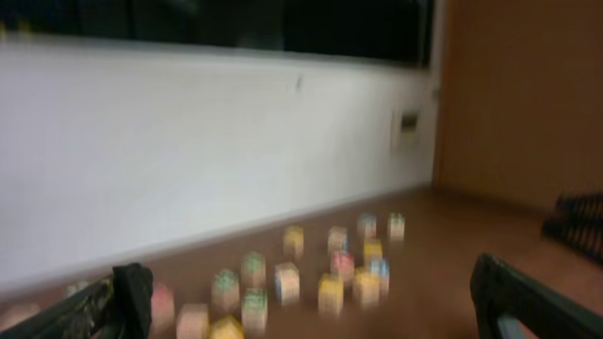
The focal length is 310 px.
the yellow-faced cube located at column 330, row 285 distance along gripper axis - 10 in
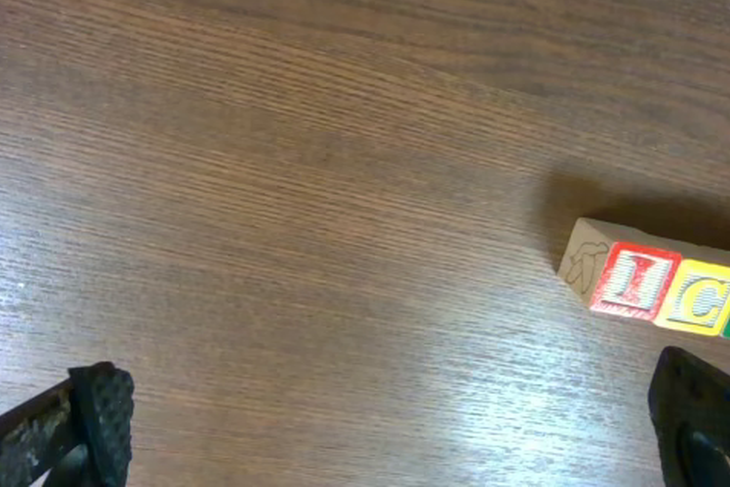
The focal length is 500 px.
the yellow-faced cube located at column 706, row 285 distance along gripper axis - 4 in
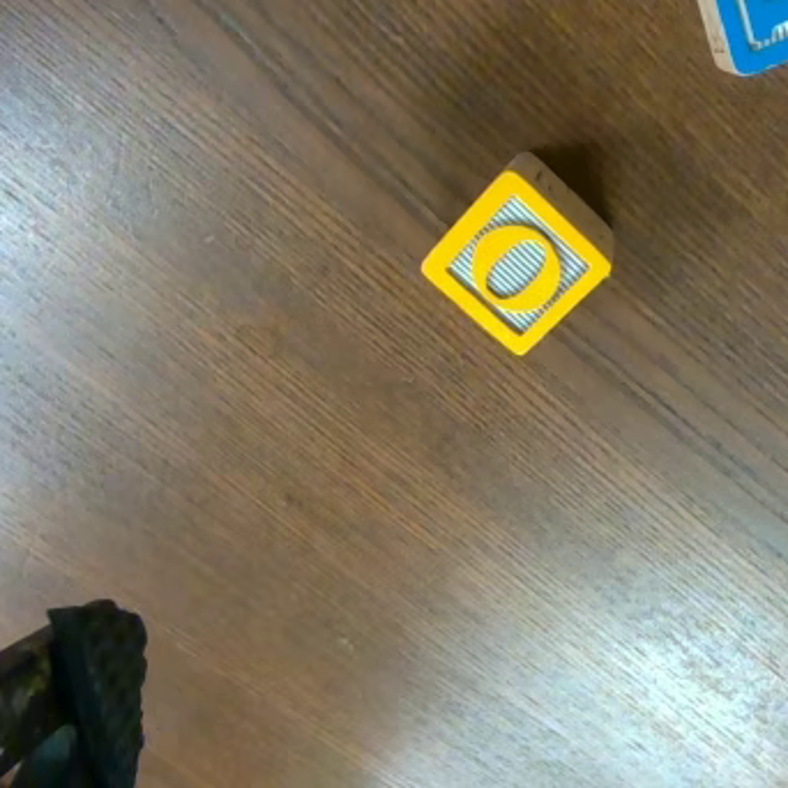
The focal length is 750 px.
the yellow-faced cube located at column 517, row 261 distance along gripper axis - 3 in
